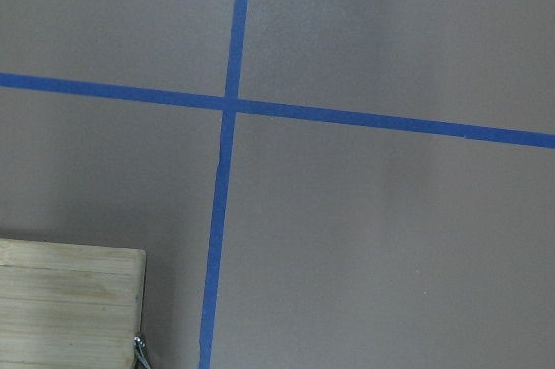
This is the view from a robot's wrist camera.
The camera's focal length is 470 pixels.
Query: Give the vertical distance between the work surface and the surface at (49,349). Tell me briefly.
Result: It's 0.018 m up.
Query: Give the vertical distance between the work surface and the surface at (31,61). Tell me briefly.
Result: It's 0.000 m up.
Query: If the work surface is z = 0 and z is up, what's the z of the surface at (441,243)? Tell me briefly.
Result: Its height is 0.000 m.
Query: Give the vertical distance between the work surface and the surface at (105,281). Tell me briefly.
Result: It's 0.018 m up.
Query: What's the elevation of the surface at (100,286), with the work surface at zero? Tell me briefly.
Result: It's 0.018 m up.
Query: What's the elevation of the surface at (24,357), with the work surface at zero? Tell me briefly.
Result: Its height is 0.018 m.
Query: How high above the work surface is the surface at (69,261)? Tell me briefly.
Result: It's 0.018 m up.
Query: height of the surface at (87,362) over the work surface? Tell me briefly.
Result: It's 0.018 m up.
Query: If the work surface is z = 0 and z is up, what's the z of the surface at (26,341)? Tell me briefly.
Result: Its height is 0.018 m.
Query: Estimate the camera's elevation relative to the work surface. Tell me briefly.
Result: It's 0.359 m up.
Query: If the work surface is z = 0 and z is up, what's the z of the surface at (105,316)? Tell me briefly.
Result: Its height is 0.018 m.
